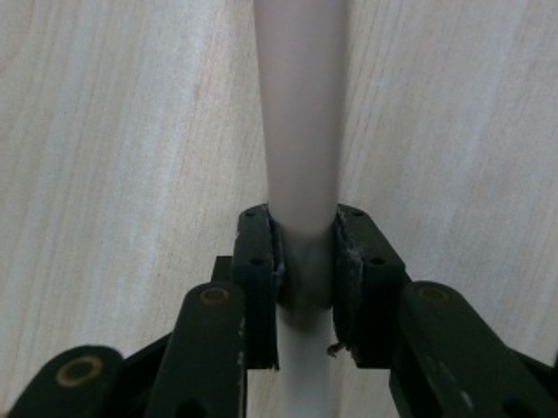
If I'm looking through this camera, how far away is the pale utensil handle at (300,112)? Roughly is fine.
Its depth is about 0.08 m.

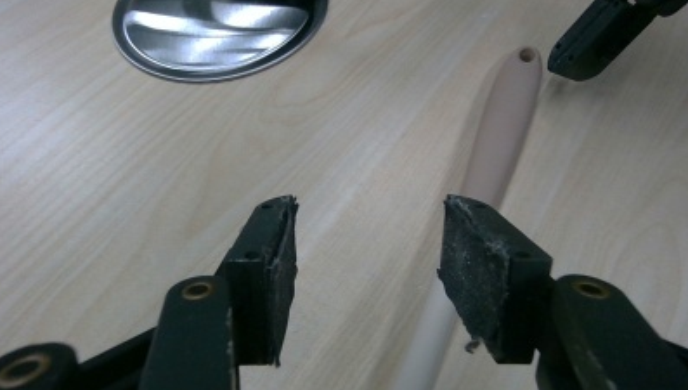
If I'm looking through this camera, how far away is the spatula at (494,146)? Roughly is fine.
Its depth is about 0.20 m.

